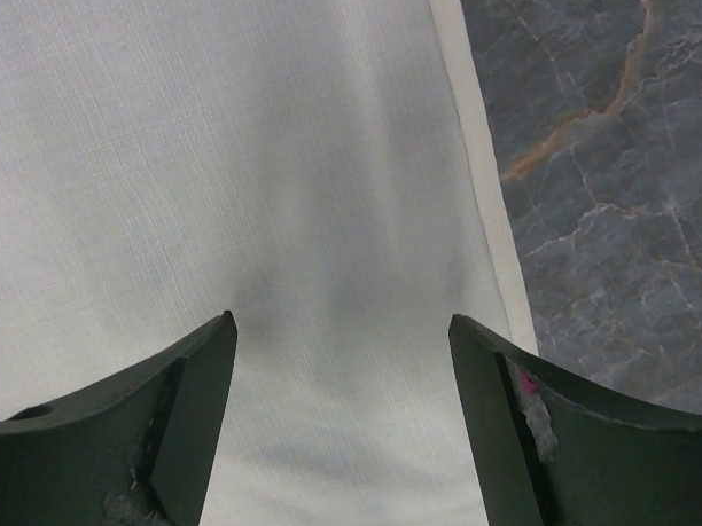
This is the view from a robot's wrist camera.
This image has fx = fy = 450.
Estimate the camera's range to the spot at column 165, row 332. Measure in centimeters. 15.9
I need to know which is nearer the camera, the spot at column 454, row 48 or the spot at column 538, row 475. spot at column 538, row 475
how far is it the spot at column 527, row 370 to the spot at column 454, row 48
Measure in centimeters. 10.3
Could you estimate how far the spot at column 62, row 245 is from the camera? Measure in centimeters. 15.0
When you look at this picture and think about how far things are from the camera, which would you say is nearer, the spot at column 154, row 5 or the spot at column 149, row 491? spot at column 149, row 491
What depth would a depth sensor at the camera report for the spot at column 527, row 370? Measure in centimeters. 9.5
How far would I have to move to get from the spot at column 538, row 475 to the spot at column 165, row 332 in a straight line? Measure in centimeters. 12.7
